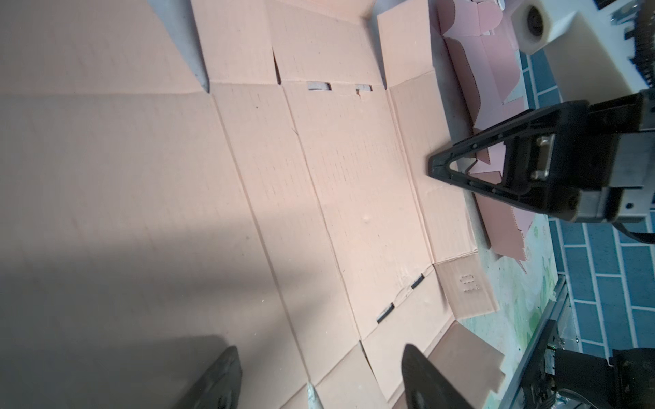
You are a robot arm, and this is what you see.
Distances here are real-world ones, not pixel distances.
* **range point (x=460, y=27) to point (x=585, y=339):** 724 mm.
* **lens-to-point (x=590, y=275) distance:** 529 mm.
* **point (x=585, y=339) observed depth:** 552 mm.
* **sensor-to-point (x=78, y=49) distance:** 81 mm.
